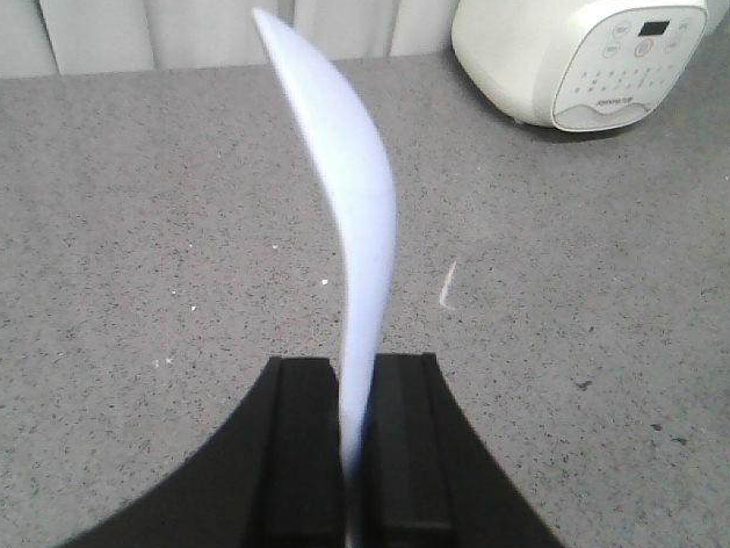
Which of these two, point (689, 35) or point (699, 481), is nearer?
point (699, 481)

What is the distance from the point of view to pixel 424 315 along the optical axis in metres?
0.453

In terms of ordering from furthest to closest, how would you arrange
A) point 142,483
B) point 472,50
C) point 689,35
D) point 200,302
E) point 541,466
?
point 472,50 → point 689,35 → point 200,302 → point 541,466 → point 142,483

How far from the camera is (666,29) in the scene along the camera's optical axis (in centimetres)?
52.5

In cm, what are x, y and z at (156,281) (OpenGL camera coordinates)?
(-16.0, -0.6, -43.5)

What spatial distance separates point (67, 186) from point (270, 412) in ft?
1.522

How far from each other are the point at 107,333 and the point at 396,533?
377 mm

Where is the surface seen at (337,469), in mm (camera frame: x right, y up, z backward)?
(-4, -29, -86)

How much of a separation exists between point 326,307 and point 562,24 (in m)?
0.329

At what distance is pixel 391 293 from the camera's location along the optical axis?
0.461 m

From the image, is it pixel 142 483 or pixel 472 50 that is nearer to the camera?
pixel 142 483

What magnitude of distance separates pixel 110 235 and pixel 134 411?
0.513 feet

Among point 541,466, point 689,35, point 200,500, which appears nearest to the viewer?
point 200,500

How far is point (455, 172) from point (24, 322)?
0.390 meters

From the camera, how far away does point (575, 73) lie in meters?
0.533

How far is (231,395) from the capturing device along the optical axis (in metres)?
0.388

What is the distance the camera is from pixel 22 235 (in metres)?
0.443

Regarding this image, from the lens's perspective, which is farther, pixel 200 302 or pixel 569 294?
pixel 569 294

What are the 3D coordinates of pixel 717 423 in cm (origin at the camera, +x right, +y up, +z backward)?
(25.6, -10.8, -43.0)

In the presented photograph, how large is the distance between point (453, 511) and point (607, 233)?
51.6 centimetres

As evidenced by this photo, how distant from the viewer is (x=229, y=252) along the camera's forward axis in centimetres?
46.3

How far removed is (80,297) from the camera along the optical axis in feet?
1.368

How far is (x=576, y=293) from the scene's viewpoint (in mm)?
489
